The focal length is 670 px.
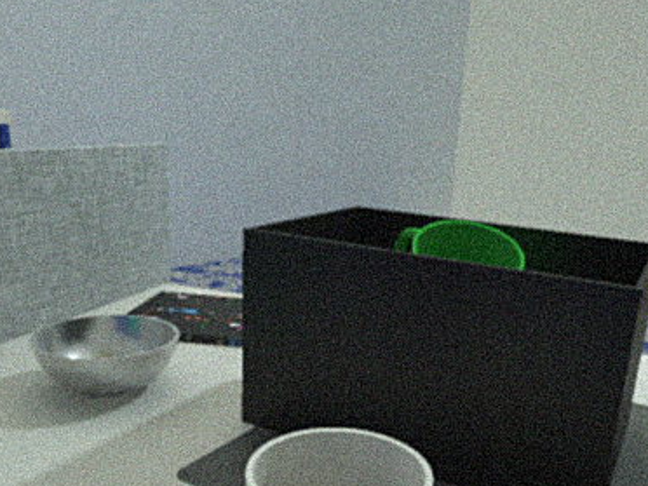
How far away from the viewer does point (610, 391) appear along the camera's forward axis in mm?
419

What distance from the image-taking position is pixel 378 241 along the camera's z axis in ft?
2.32

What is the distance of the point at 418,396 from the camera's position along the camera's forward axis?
48.9 centimetres

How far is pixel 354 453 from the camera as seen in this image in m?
0.33
